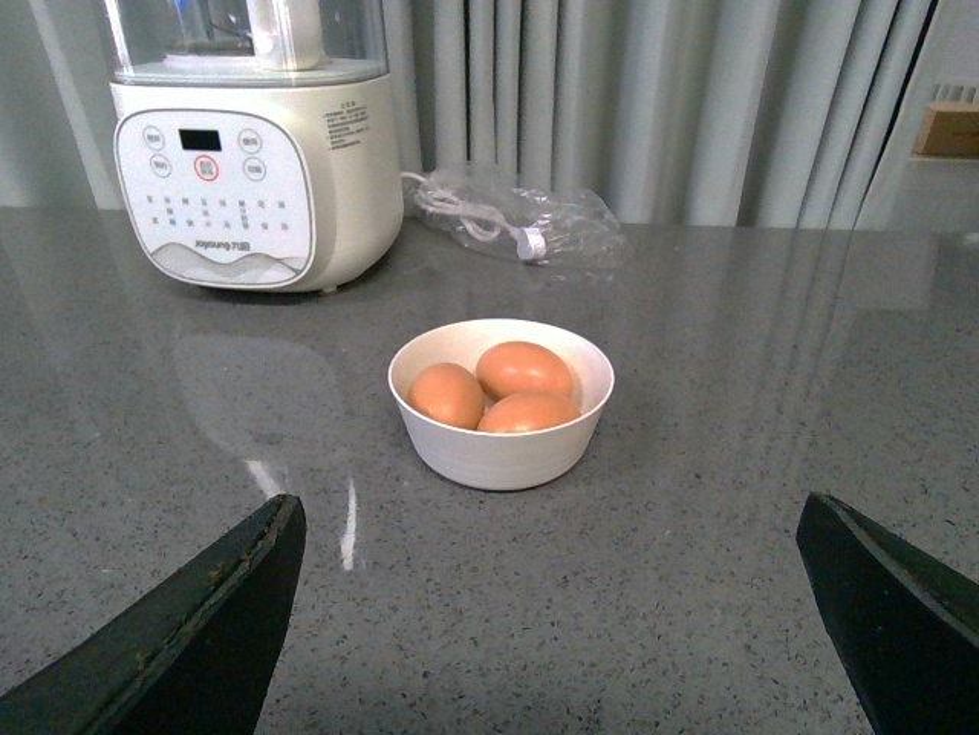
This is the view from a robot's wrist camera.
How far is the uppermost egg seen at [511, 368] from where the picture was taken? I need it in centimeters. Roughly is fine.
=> 35 centimeters.
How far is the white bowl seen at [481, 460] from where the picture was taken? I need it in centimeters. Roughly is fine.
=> 29 centimeters.
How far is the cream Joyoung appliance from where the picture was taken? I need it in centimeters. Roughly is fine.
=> 43 centimeters.
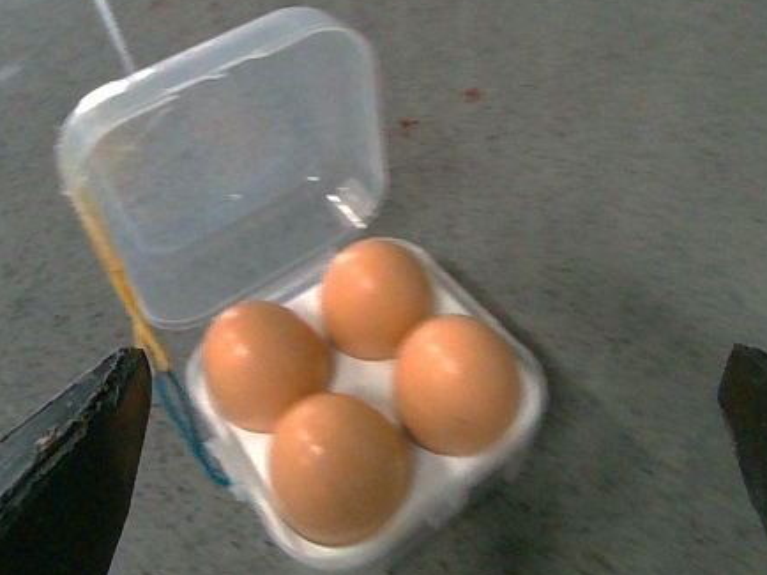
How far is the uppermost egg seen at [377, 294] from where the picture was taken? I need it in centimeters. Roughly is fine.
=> 24 centimeters.
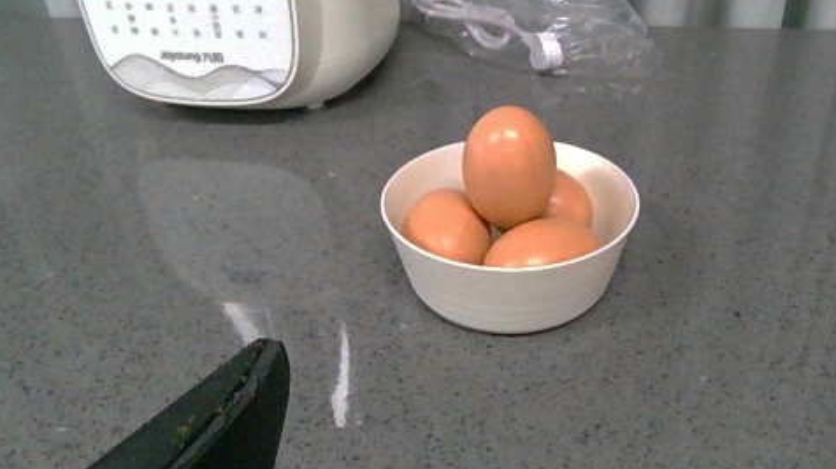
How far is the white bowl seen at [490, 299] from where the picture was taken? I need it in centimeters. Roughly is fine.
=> 29 centimeters.
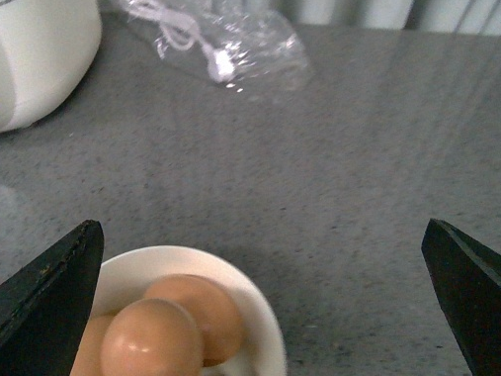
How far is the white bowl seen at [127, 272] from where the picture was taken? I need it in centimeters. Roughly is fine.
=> 22 centimeters.
